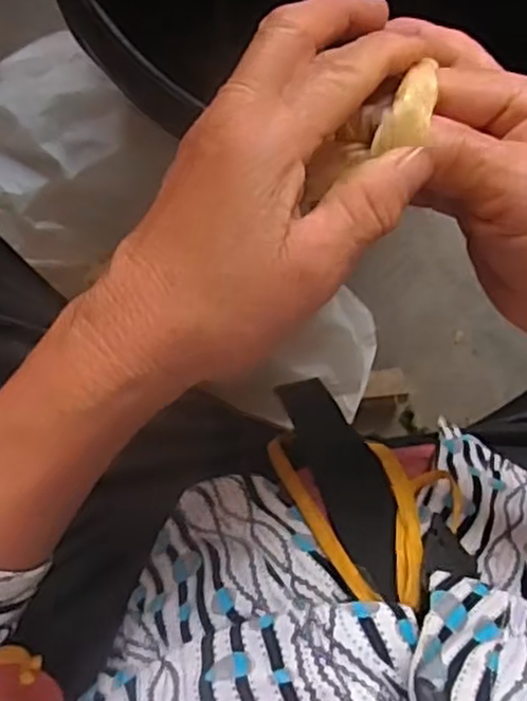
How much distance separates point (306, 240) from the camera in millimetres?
223

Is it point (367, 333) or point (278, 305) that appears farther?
point (367, 333)

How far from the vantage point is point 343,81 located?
0.23 m

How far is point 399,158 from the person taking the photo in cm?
23.3

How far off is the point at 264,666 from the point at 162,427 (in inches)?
7.44

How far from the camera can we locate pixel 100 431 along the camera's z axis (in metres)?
0.24

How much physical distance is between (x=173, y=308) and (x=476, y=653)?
14.8cm

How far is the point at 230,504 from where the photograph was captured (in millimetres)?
360

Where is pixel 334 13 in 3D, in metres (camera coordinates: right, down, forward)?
(0.025, -0.119, 0.254)

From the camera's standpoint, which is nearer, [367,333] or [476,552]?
[476,552]

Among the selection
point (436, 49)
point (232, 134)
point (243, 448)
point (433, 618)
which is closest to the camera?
point (232, 134)

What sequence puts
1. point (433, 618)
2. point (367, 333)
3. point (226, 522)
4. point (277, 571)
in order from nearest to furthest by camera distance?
point (433, 618), point (277, 571), point (226, 522), point (367, 333)

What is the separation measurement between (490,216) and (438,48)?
0.08 meters

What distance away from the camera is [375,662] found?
0.788 feet

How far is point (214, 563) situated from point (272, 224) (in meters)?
0.18

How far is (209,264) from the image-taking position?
22.4 centimetres

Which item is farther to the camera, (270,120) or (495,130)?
(495,130)

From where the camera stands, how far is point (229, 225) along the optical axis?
0.22m

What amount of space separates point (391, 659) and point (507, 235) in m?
0.14

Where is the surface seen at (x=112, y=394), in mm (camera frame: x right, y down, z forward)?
(-46, 13, 233)

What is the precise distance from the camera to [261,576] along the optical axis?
32.1 cm

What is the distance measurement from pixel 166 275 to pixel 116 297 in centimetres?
1.8

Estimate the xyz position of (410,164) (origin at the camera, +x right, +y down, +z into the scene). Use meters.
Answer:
(0.047, -0.060, 0.235)
